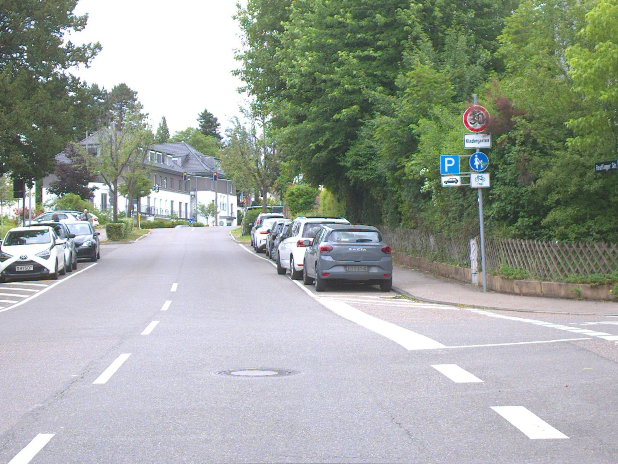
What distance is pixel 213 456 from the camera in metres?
8.37

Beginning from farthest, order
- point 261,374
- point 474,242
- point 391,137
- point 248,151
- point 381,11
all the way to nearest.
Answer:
point 248,151
point 381,11
point 391,137
point 474,242
point 261,374

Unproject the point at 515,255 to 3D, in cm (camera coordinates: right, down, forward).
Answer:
(441, 49, 2829)

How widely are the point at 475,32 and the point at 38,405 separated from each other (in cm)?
3522

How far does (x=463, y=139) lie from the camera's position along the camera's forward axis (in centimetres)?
2941

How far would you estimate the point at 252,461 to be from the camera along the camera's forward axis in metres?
8.14

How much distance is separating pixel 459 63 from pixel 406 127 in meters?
3.29

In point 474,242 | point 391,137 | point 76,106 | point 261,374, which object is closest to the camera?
point 261,374

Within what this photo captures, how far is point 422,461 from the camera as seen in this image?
811cm

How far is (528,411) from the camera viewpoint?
10.1m

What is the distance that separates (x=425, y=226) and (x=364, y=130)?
23.7 ft

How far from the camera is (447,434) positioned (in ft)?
29.9

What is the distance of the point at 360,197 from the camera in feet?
178

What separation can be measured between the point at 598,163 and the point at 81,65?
75.4ft

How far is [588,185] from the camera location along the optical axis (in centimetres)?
2681

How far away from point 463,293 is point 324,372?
15925mm

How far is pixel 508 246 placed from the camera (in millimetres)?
28881

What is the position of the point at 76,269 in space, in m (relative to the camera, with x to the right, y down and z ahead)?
(-6.75, 1.08, 38.39)

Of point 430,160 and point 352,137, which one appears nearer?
point 430,160

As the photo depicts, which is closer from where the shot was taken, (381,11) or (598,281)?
(598,281)

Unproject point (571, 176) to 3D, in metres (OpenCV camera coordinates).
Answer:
(5.36, -1.12, 27.08)

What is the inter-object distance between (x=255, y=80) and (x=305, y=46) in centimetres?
473

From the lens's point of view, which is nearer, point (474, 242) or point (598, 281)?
point (598, 281)
